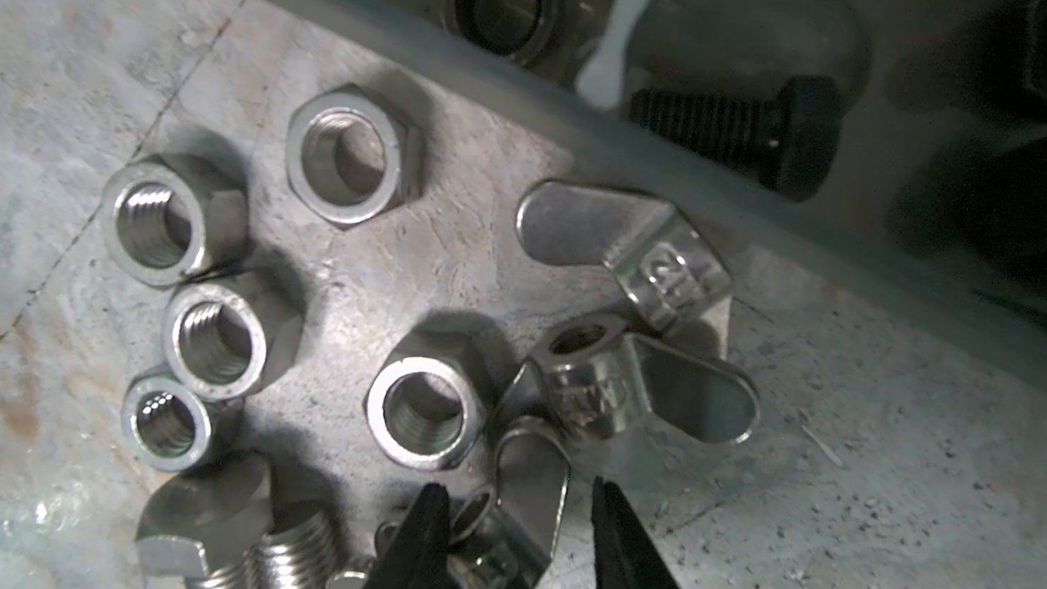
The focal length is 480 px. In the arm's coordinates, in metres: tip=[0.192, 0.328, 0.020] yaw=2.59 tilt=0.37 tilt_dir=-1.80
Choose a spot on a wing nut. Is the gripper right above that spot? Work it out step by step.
Wing nut: at (524, 525)
Spot straight below the gripper: (510, 510)
Gap right in the image ≈ 0.002 m
Gap up in the image ≈ -0.003 m
Image right, in the arm's axes = (cos(yaw), sin(yaw)) = (cos(2.59), sin(2.59)) = (-0.852, 0.524)
Image up, in the arm's axes = (-sin(yaw), cos(yaw)) = (-0.524, -0.852)
Move = gap right · image right + gap up · image up = 0.002 · (-0.852, 0.524) + (-0.003) · (-0.524, -0.852) = (0.000, 0.004) m
Target = tip + move = (0.192, 0.328) + (0.000, 0.004) = (0.192, 0.332) m
Length of the move = √(0.000² + 0.004²) = 0.004 m
Lined up (within 0.02 m)? 0.004 < 0.02, so yes
